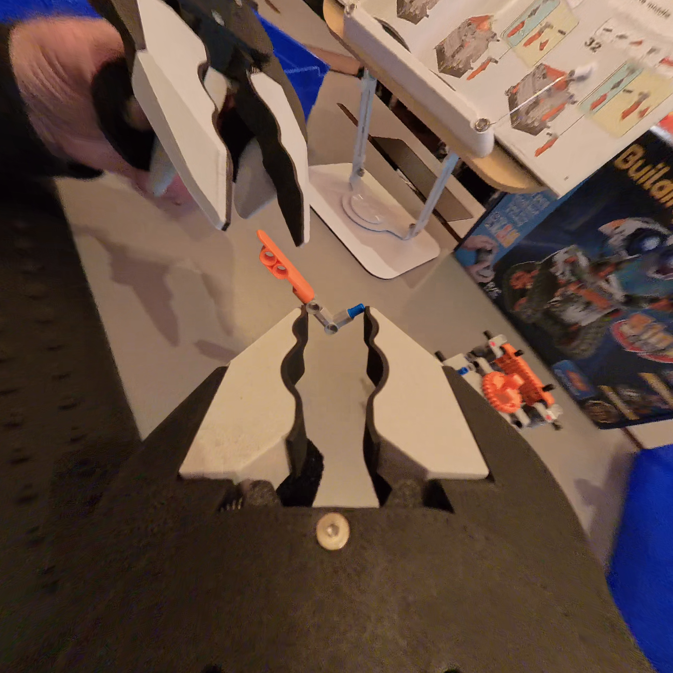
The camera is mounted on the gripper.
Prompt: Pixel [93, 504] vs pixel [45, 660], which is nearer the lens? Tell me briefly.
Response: Pixel [45, 660] is closer.

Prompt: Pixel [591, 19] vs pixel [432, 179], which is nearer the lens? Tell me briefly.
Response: Pixel [591, 19] is closer.

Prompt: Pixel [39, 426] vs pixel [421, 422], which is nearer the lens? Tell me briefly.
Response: Pixel [421, 422] is closer.

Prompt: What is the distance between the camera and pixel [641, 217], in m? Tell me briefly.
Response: I'd say 0.279 metres.

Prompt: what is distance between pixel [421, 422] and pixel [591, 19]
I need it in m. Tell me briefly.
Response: About 0.375 metres apart.

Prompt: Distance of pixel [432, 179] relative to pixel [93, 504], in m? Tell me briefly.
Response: They're about 0.681 metres apart.

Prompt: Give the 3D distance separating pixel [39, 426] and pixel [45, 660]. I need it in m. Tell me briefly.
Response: Best guess: 0.180 metres.

